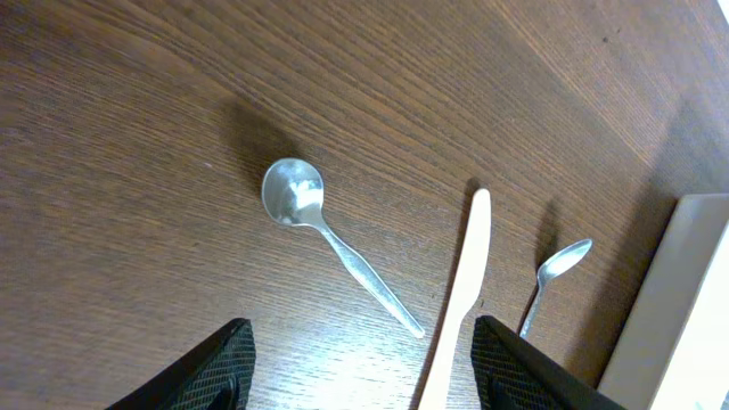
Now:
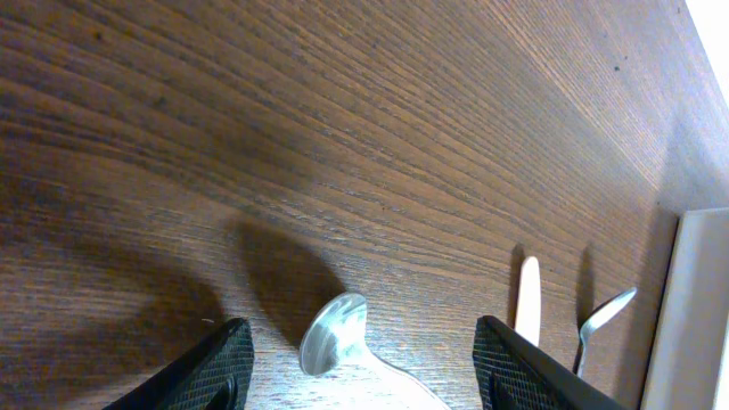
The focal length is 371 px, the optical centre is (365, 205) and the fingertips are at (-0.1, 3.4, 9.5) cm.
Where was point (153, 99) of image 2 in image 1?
[184, 9]
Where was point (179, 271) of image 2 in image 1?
[192, 127]
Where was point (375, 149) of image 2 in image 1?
[343, 71]
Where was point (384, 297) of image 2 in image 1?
[341, 185]
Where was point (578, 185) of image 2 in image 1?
[546, 140]
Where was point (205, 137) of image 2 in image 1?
[217, 40]
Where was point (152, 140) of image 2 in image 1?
[182, 36]
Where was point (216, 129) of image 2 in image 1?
[224, 36]
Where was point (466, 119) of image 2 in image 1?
[429, 60]
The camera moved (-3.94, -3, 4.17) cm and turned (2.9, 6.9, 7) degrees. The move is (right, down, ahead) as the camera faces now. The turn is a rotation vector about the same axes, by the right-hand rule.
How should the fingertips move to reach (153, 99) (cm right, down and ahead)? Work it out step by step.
Match in image 1: (184, 9)
Lens distortion: small
Without the rotation = (184, 9) rotated by (-2.9, -6.9, -7) degrees = (107, 46)
Parallax in y = 46 - 99 = -53 px
Pixels from centre = 46 - 205 = -159 px
Depth = (focal length × move down - pixels from centre × move ahead) / parallax = (371 × (-3) - (-159) × 4.17) / (-53) = (-1113 - (-663.03)) / (-53) = -449.97 / (-53) = 8.5 cm
Right of the camera = (x - centre x) × depth / focal length = (153 - 365) × 8.5 / 371 = -4.9 cm
Down from the camera = (y - centre y) × depth / focal length = (99 - 205) × 8.5 / 371 = -2.4 cm
From the fingertips = (right, down, depth) - fingertips = (-4.9, -2.4, 8.5) - (-0.1, 3.4, 9.5) = (-4.8, -5.8, -1.0) cm
Between the fingers? no
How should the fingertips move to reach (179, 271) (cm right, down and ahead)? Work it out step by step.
Match in image 1: (192, 127)
Lens distortion: small
Without the rotation = (192, 127) rotated by (-2.9, -6.9, -7) degrees = (128, 167)
Parallax in y = 167 - 271 = -104 px
Pixels from centre = 167 - 205 = -38 px
Depth = (focal length × move down - pixels from centre × move ahead) / parallax = (371 × (-3) - (-38) × 4.17) / (-104) = (-1113 - (-158.46)) / (-104) = -954.54 / (-104) = 9.2 cm
Right of the camera = (x - centre x) × depth / focal length = (179 - 365) × 9.2 / 371 = -4.6 cm
Down from the camera = (y - centre y) × depth / focal length = (271 - 205) × 9.2 / 371 = 1.6 cm
From the fingertips = (right, down, depth) - fingertips = (-4.6, 1.6, 9.2) - (-0.1, 3.4, 9.5) = (-4.5, -1.8, -0.3) cm
Between the fingers? maybe
